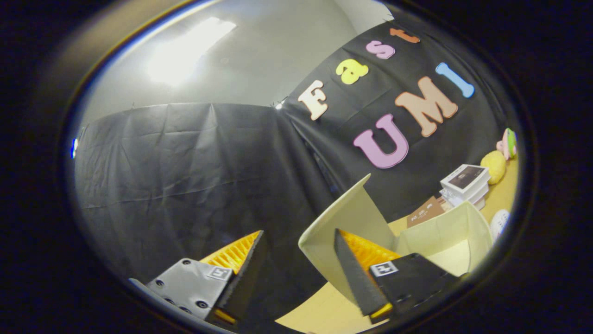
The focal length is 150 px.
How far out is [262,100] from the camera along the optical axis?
142.7cm

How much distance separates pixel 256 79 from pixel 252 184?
49.77 inches

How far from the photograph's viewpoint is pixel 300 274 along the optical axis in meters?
0.534

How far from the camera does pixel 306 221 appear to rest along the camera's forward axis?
0.758m

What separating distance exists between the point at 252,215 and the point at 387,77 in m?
1.252

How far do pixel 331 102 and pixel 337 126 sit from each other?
0.763 ft

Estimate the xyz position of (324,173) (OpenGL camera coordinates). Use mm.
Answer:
(176, -7, -1115)

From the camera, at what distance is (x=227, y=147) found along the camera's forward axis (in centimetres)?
76.6

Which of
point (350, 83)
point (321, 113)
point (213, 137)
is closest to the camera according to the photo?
point (213, 137)

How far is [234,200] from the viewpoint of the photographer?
62.6cm

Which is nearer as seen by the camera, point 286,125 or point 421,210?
point 421,210

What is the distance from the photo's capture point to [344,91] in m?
0.950

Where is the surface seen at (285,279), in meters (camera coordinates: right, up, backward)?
(-0.062, -0.513, -0.485)

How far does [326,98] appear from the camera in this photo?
106.9 cm

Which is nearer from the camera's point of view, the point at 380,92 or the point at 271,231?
the point at 271,231

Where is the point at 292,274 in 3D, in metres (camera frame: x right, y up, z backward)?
(-0.033, -0.502, -0.517)

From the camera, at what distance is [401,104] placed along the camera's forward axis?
0.708 meters

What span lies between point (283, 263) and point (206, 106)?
3.903 ft

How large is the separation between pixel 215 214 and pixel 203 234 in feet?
0.374

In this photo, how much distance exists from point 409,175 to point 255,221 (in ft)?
2.991

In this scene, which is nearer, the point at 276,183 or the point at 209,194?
the point at 209,194

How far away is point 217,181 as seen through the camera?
62.9 centimetres

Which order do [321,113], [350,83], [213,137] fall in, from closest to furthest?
1. [213,137]
2. [350,83]
3. [321,113]
